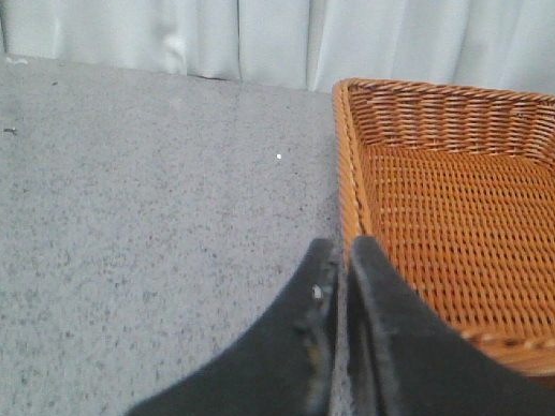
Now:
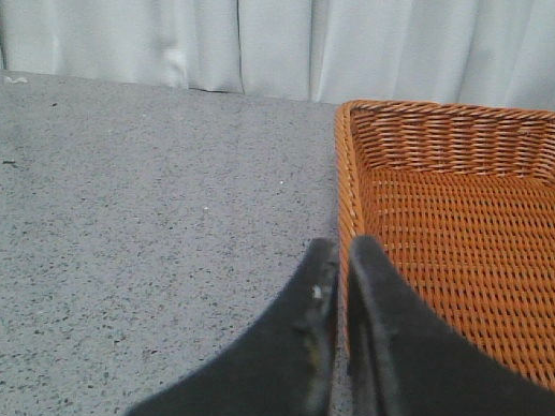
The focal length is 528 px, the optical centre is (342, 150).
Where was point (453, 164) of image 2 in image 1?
[447, 143]
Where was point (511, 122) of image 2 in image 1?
[503, 103]
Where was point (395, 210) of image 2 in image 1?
[391, 180]
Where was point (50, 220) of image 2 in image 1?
[51, 180]
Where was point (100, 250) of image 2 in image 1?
[100, 207]
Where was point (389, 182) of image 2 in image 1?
[385, 157]
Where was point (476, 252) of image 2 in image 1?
[470, 217]
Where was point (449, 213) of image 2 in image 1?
[443, 184]
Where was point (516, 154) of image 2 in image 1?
[509, 135]
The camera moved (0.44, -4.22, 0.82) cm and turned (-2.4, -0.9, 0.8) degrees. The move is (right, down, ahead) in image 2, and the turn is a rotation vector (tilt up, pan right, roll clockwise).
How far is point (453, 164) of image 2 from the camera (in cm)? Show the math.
Match in image 1: (447, 143)
Lens distortion: small
With the camera's turn undone = (447, 143) rotated by (2.4, 0.9, -0.8) degrees = (456, 119)
Shift in y = 119 - 164 = -45 px
Pixels from centre = 119 - 150 = -31 px
Depth = (focal length × move down - pixels from centre × move ahead) / shift = (528 × (-4.22) - (-31) × 0.82) / (-45) = (-2228.16 - (-25.42)) / (-45) = -2202.74 / (-45) = 48.9 cm
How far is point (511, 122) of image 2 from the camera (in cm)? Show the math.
Match in image 1: (503, 103)
Lens distortion: small
With the camera's turn undone = (503, 103) rotated by (2.4, 0.9, -0.8) degrees = (512, 78)
Shift in y = 78 - 122 = -44 px
Pixels from centre = 78 - 150 = -72 px
Depth = (focal length × move down - pixels from centre × move ahead) / shift = (528 × (-4.22) - (-72) × 0.82) / (-44) = (-2228.16 - (-59.04)) / (-44) = -2169.12 / (-44) = 49.3 cm
